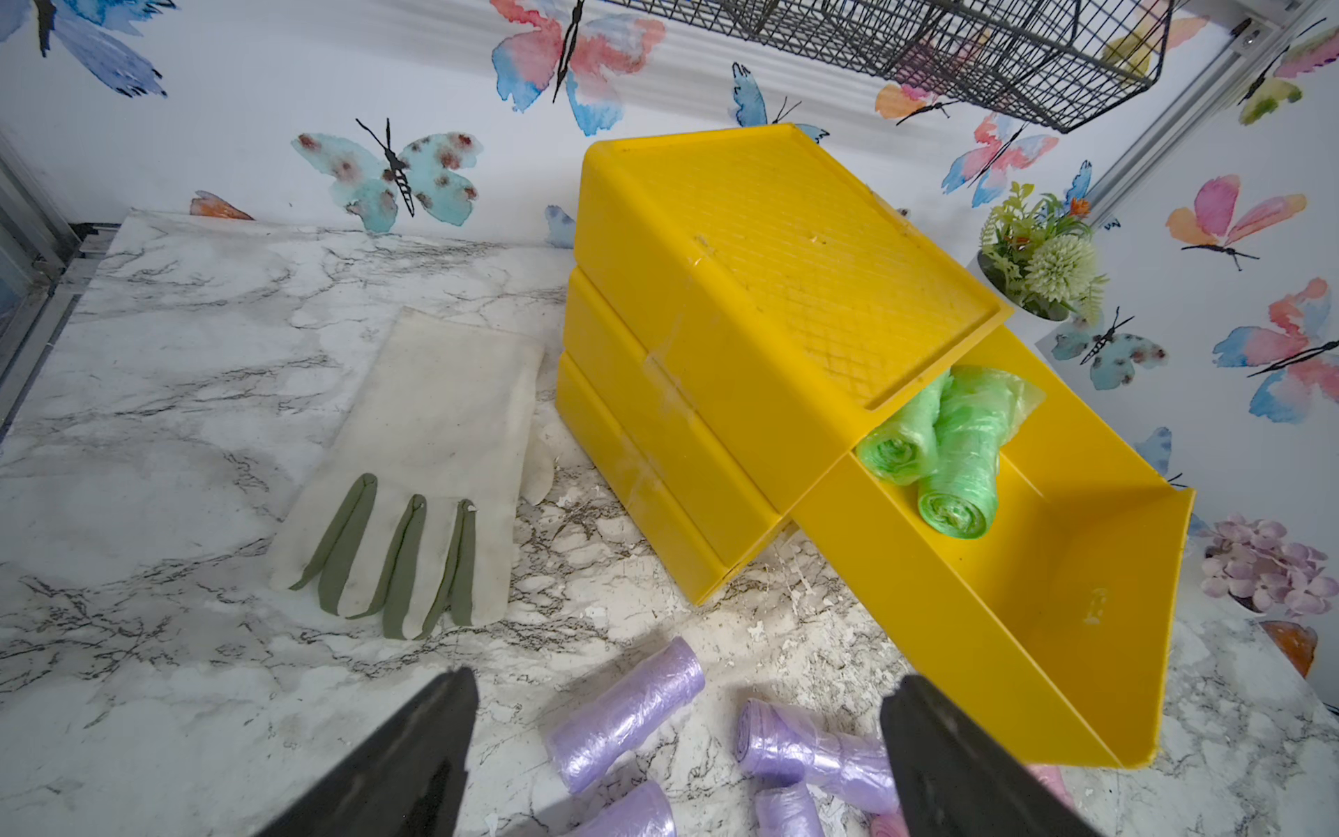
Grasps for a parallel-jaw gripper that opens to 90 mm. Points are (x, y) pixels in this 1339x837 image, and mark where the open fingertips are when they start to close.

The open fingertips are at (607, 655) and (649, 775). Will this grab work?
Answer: Yes

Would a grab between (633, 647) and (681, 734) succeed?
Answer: Yes

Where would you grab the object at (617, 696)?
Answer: [[604, 670], [649, 761]]

